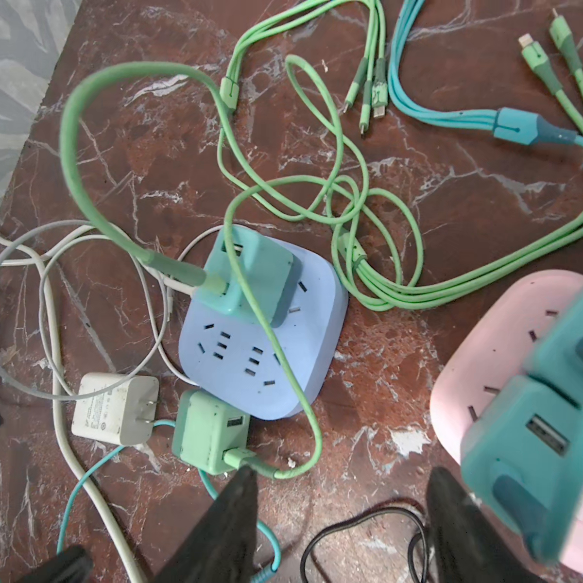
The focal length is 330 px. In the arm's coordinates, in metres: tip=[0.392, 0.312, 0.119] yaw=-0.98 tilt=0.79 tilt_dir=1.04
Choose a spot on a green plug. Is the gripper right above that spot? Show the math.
Green plug: at (536, 57)
Spot straight below the gripper: (407, 427)
Error right in the picture ≈ 0.086 m
Error up in the picture ≈ 0.195 m
Picture right, in the arm's axes = (cos(yaw), sin(yaw)) = (cos(-0.98), sin(-0.98)) = (0.557, -0.830)
Picture up, in the arm's axes = (-sin(yaw), cos(yaw)) = (0.830, 0.557)
Move = error right · picture right + error up · picture up = 0.086 · (0.557, -0.830) + 0.195 · (0.830, 0.557) = (0.210, 0.037) m
Goal = tip + move = (0.392, 0.312) + (0.210, 0.037) = (0.602, 0.349) m
Distance to move = √(0.210² + 0.037²) = 0.213 m
Lined up (within 0.02 m)? 0.213 ≥ 0.02, so no
